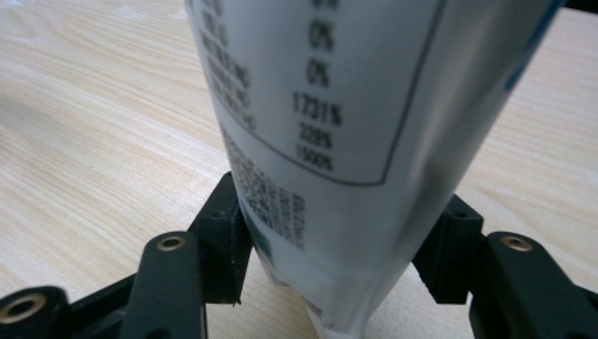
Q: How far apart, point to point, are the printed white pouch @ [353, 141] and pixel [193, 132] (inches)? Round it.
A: It's about 7 inches.
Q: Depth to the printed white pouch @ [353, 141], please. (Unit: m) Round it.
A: It's roughly 0.04 metres from the lens.
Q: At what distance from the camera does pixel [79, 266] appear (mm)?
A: Pixel [79, 266] sits about 133 millimetres away.
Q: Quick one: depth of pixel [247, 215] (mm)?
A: Somewhere near 74 millimetres.
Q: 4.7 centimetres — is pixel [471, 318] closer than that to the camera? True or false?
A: False
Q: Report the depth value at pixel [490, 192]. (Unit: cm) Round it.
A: Roughly 17 centimetres from the viewpoint.
